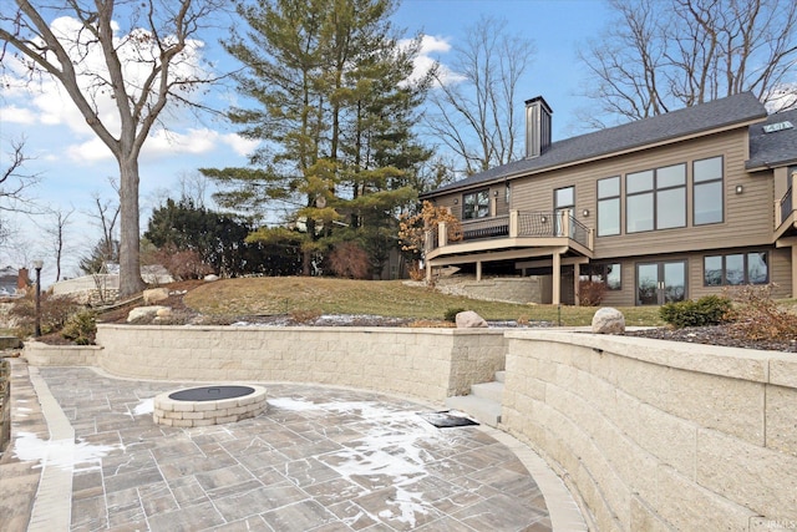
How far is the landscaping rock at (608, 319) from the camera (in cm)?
423.4
